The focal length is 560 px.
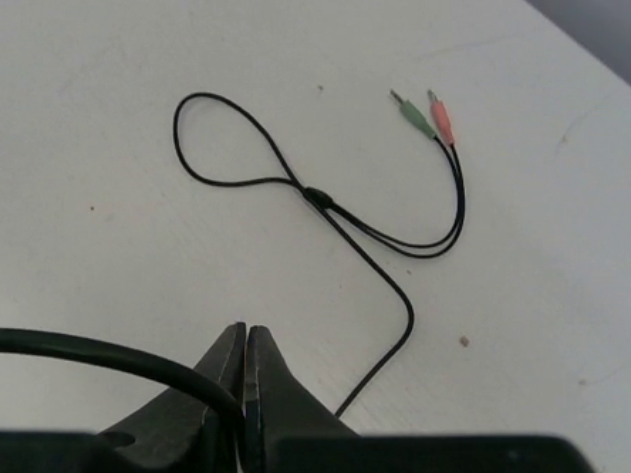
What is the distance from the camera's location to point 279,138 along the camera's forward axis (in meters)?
0.409

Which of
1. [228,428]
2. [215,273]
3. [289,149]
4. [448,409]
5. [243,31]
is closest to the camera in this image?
[228,428]

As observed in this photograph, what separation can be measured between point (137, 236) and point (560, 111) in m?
0.312

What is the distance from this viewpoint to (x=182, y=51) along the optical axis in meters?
0.438

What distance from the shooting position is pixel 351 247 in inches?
14.87

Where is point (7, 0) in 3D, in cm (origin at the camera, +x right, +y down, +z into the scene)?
(-25.9, -19.8, 46.0)

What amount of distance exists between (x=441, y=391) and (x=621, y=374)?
0.110m

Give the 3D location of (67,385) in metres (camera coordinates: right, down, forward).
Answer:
(-0.161, 0.097, 0.343)

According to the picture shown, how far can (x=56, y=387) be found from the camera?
0.343m

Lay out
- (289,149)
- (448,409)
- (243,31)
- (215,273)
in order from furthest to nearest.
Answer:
(243,31) → (289,149) → (215,273) → (448,409)

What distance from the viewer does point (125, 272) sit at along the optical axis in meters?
0.372

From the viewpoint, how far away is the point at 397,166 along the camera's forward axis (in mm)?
399

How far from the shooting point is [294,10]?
0.450m

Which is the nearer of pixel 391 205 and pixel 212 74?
pixel 391 205

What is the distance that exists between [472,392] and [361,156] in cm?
17.5

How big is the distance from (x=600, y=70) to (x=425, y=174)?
0.154 metres

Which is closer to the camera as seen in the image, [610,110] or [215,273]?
[215,273]

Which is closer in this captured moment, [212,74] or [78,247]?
[78,247]

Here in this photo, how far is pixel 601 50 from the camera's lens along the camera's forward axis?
1.431 ft

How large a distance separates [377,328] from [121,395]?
0.169 meters

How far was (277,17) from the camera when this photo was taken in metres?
0.448

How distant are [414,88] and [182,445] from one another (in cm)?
39.0

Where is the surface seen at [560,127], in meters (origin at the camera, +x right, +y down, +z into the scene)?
(0.171, -0.076, 0.410)
